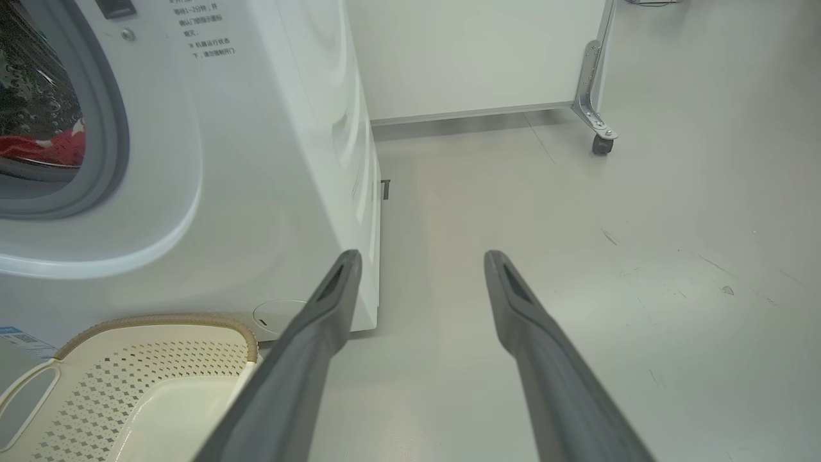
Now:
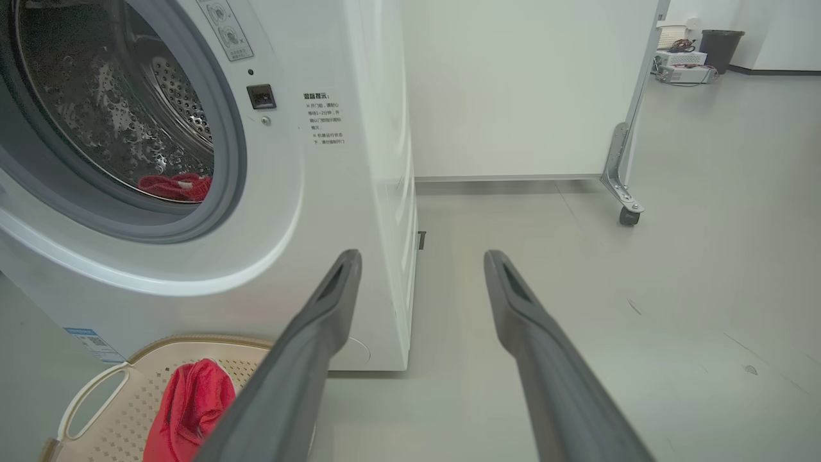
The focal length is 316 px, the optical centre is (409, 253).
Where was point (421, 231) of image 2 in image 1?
[384, 180]
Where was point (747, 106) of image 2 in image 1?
[718, 23]
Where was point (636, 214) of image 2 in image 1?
[609, 141]
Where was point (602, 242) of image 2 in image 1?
[575, 174]
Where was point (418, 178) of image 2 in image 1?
[374, 122]
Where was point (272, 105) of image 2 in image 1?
[129, 10]
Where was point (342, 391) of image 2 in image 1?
hidden
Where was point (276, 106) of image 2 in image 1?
[136, 10]
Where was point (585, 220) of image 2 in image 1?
[557, 153]
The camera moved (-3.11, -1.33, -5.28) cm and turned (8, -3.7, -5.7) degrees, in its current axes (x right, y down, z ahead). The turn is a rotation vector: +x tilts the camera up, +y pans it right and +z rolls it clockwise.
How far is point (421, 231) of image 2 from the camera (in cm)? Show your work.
Match in image 1: (384, 180)
Lens distortion: small
With the camera's turn undone = (384, 180) rotated by (-8, 3.7, 5.7) degrees = (410, 224)
Parallax in x = 410 - 421 = -11 px
Pixels from centre = 410 - 409 = 1 px
Depth = (focal length * move right - pixels from centre * move ahead) / parallax = (316 * (-3.11) - 1 * (-5.28)) / (-11) = (-982.76 - (-5.28)) / (-11) = -977.48 / (-11) = 88.9 cm
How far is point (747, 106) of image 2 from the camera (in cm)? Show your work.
Match in image 1: (718, 23)
Lens distortion: too large to triangulate
Depth by eye ~ 158.4 cm
